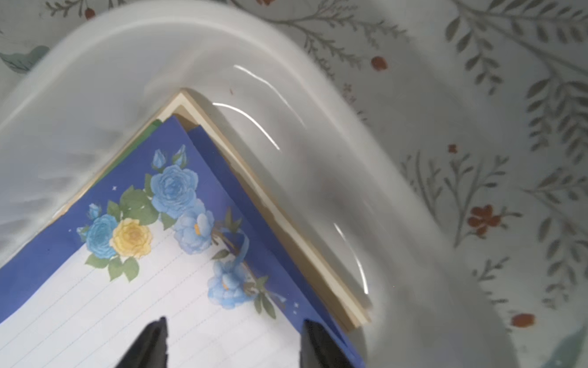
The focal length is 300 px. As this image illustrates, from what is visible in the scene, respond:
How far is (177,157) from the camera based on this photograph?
118mm

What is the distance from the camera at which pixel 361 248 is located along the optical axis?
0.143 meters

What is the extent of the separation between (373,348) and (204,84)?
0.136 m

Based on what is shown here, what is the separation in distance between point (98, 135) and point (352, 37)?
12.4cm

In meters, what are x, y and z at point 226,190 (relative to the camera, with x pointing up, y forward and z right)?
(-0.002, 0.122, -0.029)

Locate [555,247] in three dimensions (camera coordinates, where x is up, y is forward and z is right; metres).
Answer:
(-0.025, 0.156, 0.111)

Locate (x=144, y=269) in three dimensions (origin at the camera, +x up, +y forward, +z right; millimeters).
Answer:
(-36, 124, -67)

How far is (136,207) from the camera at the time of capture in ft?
0.393

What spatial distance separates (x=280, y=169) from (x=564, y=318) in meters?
0.140

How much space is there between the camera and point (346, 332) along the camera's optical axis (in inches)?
5.75

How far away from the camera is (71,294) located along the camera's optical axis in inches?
4.81

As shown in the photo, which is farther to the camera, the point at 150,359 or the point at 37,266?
the point at 37,266

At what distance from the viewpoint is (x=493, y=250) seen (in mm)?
153

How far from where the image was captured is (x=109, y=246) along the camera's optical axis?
12.1 cm

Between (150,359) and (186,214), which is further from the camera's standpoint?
(186,214)

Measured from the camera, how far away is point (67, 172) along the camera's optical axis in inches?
5.00

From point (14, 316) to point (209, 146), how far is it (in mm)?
121

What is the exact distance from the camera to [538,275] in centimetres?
15.7

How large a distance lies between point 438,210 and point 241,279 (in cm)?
9.3

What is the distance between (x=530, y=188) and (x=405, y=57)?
0.248ft

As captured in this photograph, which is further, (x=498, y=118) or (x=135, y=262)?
(x=498, y=118)
